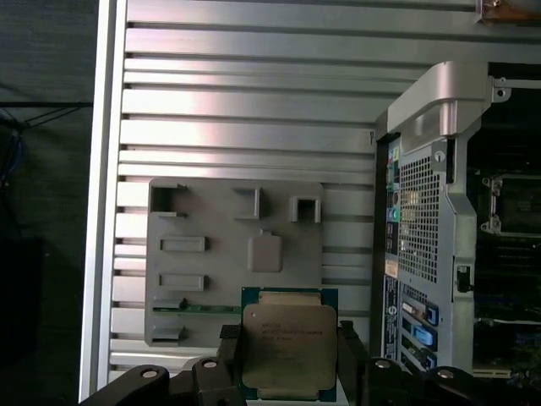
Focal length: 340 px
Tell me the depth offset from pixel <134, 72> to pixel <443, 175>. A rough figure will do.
Around -159 millimetres, I think.

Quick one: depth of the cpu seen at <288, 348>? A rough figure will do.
It's about 150 millimetres away.

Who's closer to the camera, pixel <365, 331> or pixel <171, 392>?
The nearer one is pixel <171, 392>.

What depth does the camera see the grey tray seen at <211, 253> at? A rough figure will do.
Roughly 416 millimetres.

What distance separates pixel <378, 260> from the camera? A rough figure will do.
Somewhere near 405 millimetres.

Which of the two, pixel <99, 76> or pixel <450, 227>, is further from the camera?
Pixel <99, 76> is further away.

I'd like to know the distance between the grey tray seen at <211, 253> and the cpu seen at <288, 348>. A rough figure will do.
About 278 millimetres.

